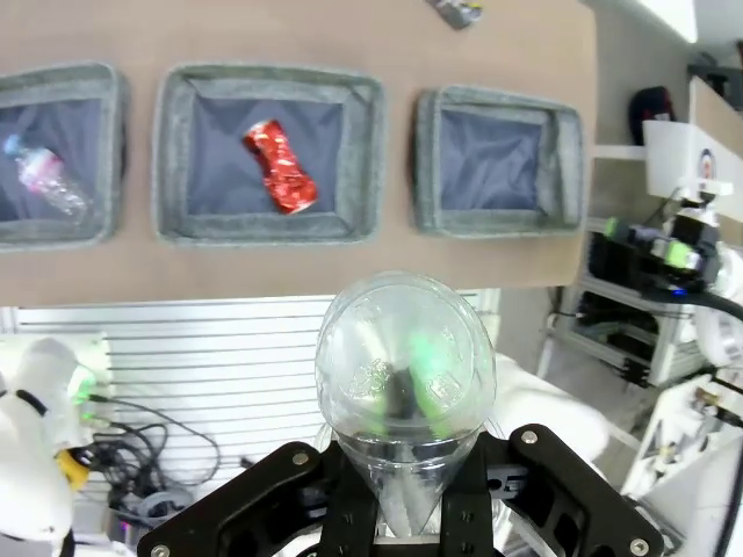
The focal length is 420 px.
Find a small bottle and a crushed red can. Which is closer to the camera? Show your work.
Small bottle: at (44, 181), depth ≈ 39.9 cm
Crushed red can: at (280, 168), depth ≈ 51.3 cm
Depths: 39.9 < 51.3
Closer to the camera: small bottle
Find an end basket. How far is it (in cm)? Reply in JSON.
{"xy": [58, 231], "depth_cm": 45.6}
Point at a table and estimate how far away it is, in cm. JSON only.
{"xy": [231, 29], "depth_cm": 47.7}
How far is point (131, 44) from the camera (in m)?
0.432
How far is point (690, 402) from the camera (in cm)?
145.3
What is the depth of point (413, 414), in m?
0.098
